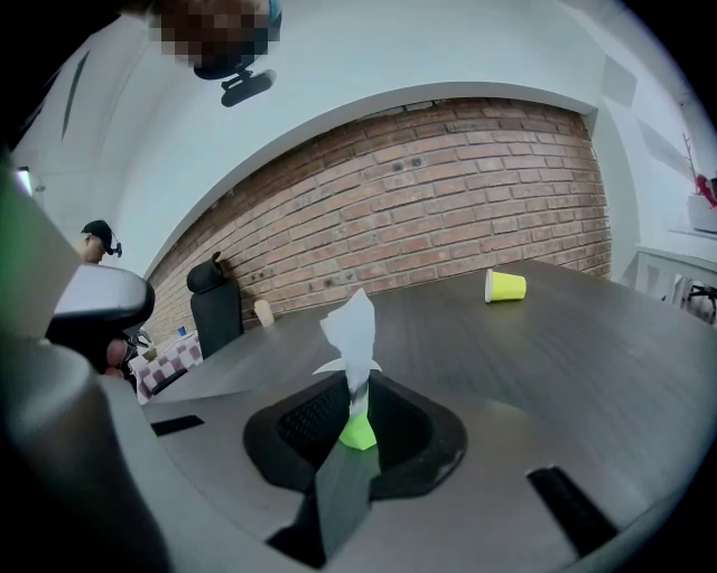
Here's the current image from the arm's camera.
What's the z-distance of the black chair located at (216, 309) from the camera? About 65.0 cm
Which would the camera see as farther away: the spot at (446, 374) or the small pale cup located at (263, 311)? The small pale cup located at (263, 311)
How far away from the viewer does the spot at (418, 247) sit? About 54.7 cm
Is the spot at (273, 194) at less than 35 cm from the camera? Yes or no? No
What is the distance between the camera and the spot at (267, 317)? About 59.7 cm
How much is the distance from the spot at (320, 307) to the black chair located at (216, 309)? About 52.1 cm
